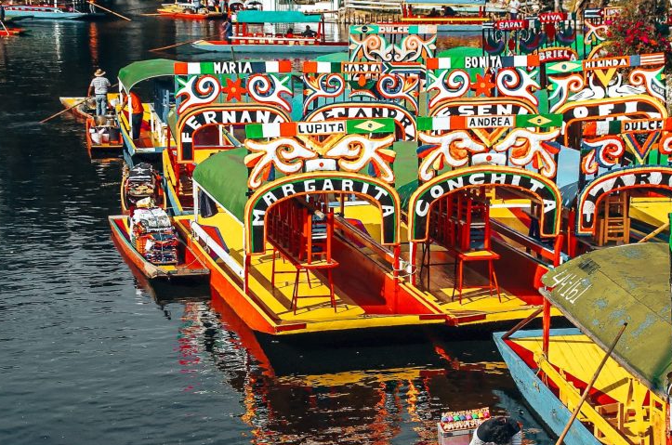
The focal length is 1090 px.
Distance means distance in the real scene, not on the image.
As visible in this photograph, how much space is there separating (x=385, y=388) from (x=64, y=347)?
26.6 feet

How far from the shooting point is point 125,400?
23.3 m

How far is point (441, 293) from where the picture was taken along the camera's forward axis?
2654cm

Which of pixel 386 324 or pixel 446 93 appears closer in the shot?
pixel 386 324

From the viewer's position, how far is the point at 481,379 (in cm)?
2414

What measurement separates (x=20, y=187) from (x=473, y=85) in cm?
1779

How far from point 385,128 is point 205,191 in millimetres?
5447

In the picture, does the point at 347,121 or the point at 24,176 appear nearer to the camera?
the point at 347,121

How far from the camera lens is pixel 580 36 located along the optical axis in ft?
173

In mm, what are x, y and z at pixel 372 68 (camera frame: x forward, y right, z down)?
(39015, 1293, -5500)

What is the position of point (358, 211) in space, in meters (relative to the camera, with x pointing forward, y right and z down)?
(31.77, 0.65, -0.32)

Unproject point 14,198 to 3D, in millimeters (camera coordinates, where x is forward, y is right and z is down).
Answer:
(40335, -11823, -887)

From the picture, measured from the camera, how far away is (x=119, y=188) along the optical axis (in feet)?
139

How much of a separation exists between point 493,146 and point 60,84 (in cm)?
4941

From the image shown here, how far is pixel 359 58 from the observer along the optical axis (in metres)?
45.1

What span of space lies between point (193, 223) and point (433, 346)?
8703 mm

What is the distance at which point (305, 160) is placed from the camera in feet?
79.9

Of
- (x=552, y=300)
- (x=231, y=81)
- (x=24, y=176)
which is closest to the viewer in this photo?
(x=552, y=300)

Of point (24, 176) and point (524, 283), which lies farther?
point (24, 176)

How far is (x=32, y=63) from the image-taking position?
78.7 m

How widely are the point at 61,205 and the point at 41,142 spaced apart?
11876 millimetres

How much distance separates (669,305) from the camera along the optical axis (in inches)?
697

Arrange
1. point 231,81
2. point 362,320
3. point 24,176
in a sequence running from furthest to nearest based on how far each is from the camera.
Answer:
point 24,176 → point 231,81 → point 362,320
